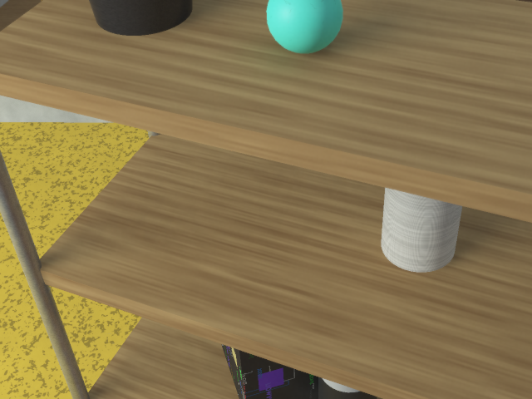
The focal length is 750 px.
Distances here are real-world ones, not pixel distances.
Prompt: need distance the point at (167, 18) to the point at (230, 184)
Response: 0.179 metres

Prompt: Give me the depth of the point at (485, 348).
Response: Looks like 0.446 metres.

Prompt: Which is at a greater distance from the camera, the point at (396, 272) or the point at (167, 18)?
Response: The point at (396, 272) is farther.

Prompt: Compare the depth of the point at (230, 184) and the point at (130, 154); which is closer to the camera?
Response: It's the point at (230, 184).

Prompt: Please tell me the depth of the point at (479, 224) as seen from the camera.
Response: Its depth is about 0.526 metres.

